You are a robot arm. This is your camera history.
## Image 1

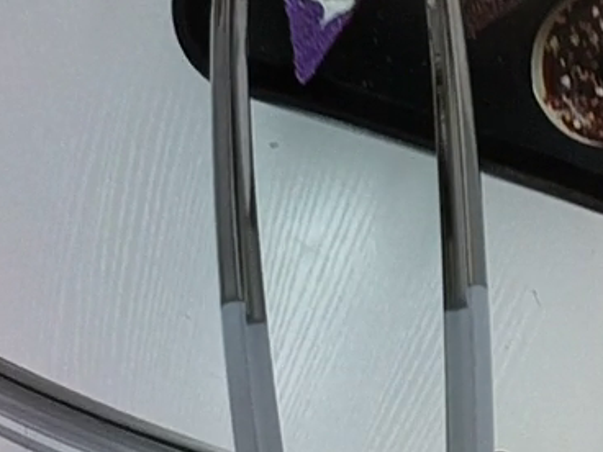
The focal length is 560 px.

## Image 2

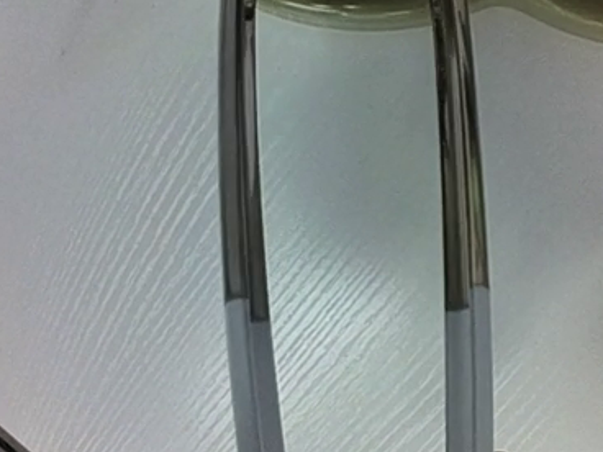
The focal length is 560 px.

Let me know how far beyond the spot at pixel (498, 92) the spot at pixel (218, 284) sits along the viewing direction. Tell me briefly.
3.1 cm.

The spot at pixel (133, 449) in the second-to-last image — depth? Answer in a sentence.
Its depth is about 30.8 cm.

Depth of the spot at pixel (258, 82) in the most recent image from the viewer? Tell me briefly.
Close to 17.8 cm.

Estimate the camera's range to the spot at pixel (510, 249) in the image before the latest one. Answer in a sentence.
The spot at pixel (510, 249) in the image before the latest one sits about 25.5 cm away.

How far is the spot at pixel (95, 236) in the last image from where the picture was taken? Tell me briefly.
Estimated at 20.2 cm.

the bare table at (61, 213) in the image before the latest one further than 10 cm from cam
Yes.

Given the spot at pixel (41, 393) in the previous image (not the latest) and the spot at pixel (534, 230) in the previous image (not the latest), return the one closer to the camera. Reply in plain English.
Going with the spot at pixel (534, 230) in the previous image (not the latest).

